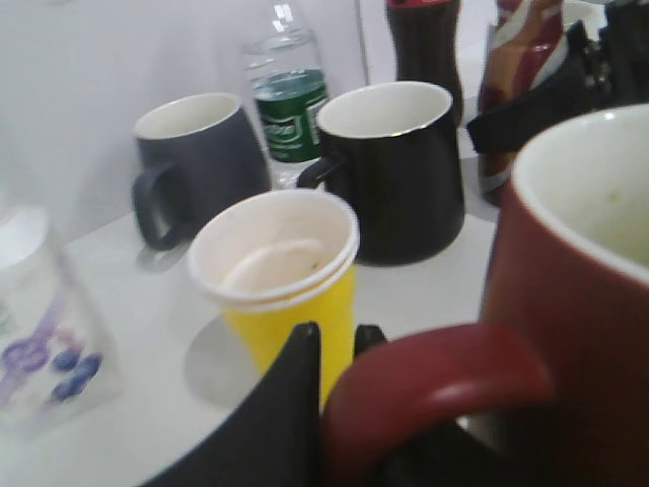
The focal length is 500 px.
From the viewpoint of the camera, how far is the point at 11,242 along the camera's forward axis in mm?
205

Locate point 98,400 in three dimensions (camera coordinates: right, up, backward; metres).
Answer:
(-0.111, -0.085, -0.248)

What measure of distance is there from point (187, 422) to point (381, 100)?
0.205 meters

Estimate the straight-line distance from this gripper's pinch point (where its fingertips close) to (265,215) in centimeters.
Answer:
11.3

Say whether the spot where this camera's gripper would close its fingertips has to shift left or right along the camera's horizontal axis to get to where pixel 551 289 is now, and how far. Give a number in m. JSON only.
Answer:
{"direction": "right", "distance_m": 0.028}

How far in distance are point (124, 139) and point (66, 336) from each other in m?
0.197

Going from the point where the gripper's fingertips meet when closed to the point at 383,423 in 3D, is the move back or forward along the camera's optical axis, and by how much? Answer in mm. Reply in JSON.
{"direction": "back", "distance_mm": 54}

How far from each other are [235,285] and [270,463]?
135 mm

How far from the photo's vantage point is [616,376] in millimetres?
62

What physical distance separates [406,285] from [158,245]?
153 mm

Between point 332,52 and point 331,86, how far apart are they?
29 millimetres

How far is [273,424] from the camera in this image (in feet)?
0.250

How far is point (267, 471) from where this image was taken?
6.3cm

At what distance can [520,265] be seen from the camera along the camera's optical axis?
0.075 meters

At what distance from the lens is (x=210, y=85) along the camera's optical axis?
15.84 inches

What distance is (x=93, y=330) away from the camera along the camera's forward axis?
0.777 feet

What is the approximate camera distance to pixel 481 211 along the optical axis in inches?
12.29

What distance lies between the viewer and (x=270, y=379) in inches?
3.53

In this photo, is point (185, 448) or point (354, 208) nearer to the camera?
point (185, 448)

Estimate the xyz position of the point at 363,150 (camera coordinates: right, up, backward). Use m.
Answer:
(0.019, 0.038, -0.249)

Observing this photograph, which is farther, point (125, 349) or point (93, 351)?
point (125, 349)

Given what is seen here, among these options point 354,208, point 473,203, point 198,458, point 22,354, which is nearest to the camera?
point 198,458

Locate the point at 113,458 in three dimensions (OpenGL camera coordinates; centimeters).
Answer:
(-9.5, -10.3, -22.5)

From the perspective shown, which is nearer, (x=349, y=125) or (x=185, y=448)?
(x=185, y=448)

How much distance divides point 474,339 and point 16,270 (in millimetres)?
196

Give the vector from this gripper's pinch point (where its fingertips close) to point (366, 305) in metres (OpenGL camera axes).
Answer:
(0.020, -0.008, -0.152)

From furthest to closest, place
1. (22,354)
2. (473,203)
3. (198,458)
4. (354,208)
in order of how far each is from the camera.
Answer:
(473,203)
(354,208)
(22,354)
(198,458)
